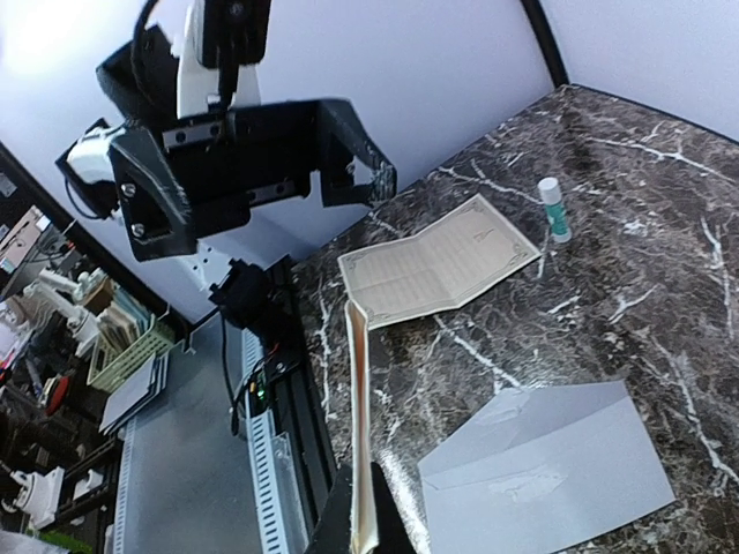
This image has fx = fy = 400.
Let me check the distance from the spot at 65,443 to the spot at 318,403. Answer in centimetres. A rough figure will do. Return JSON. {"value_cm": 296}
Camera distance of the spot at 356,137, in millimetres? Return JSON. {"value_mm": 201}
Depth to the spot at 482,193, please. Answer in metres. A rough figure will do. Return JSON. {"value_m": 0.61}
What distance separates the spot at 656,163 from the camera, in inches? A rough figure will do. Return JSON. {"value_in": 17}
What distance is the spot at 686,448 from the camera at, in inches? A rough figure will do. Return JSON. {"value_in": 9}
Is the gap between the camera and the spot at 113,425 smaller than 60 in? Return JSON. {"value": true}
